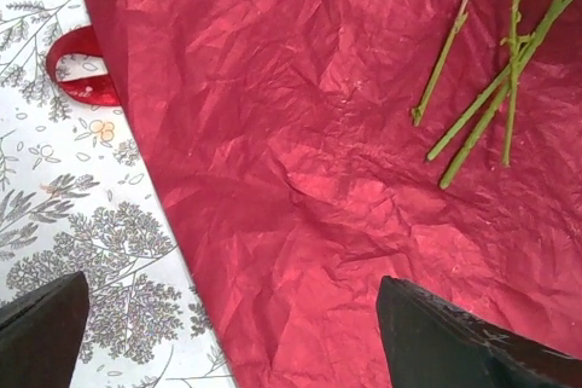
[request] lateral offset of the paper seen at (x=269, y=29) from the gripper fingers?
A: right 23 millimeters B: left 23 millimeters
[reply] A
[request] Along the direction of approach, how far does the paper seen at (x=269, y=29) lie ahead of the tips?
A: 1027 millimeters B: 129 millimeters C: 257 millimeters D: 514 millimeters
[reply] C
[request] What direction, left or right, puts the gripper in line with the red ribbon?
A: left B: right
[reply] A
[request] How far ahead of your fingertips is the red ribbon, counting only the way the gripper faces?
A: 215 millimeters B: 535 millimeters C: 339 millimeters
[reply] A
